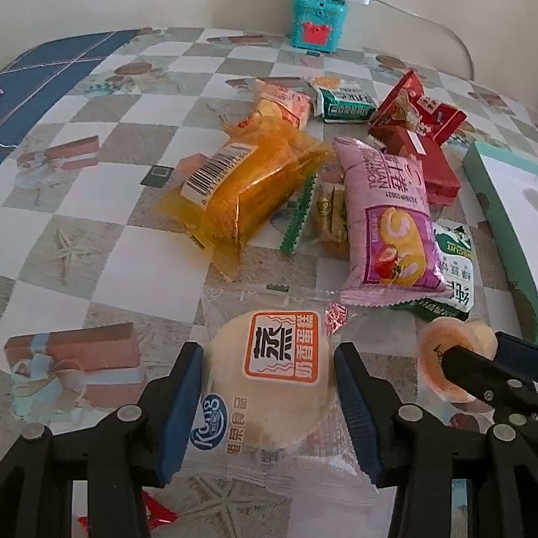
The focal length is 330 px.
1. After turning the image 90 degrees counterclockwise, is the pink roll-cake packet @ (387, 219) above or below the orange packet @ (246, 186)?
above
2. If you slide a card upward over the picture from the bottom, which of the pink roll-cake packet @ (387, 219) or the round pale steamed cake @ (261, 414) disappears sooner?
the round pale steamed cake
3. To pass between the pink roll-cake packet @ (387, 219) and the orange packet @ (246, 186) without going around either, which side of the orange packet @ (246, 186) should the fingers skim past, left or right?
right
4. Suppose you list the objects from nearest to farthest relative to the camera. Is the round pale steamed cake @ (261, 414) listed earlier than the pink roll-cake packet @ (387, 219)?
yes
5. If the pink roll-cake packet @ (387, 219) were put where the round pale steamed cake @ (261, 414) is and the round pale steamed cake @ (261, 414) where the pink roll-cake packet @ (387, 219) is, would the round pale steamed cake @ (261, 414) be moving toward the camera?
no
